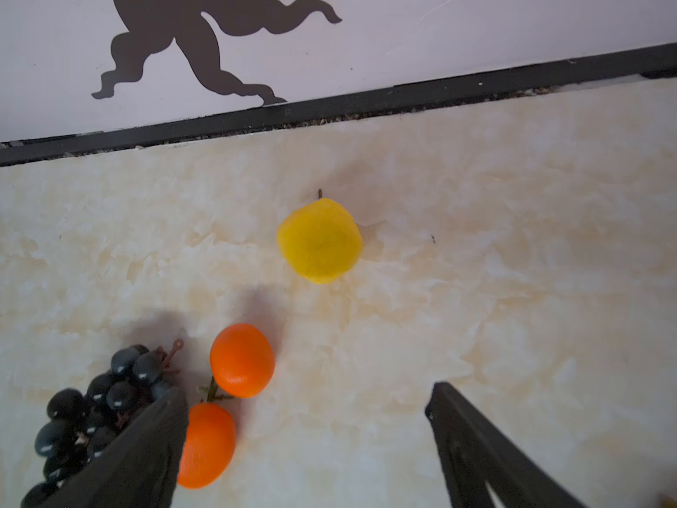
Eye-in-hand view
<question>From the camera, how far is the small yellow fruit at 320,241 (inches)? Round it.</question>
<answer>Approx. 7 inches.</answer>
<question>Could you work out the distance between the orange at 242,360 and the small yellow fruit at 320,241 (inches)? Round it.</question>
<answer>Approx. 3 inches.</answer>
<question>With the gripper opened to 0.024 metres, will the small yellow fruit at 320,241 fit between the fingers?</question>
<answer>No.</answer>
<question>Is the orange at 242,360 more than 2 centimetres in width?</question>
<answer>Yes.</answer>
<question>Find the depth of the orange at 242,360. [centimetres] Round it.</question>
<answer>Approx. 18 centimetres.</answer>
